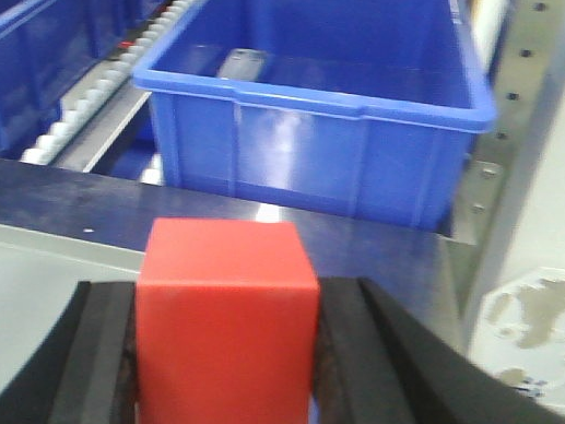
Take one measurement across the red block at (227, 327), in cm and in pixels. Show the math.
Physical span ≈ 3.4 cm
Endpoints: (136, 325), (316, 330)
Span in pixels = √((316 − 136)² + (330 − 325)²) = 180 px
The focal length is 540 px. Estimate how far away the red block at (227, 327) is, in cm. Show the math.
Depth = focal length × physical span ÷ span in pixels = 540 × 3.4 ÷ 180 = 10.2 cm
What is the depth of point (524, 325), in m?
0.829
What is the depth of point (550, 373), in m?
0.865
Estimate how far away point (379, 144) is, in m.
0.499
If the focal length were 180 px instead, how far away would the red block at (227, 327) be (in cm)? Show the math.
Depth = focal length × physical span ÷ span in pixels = 180 × 3.4 ÷ 180 = 3.4 cm
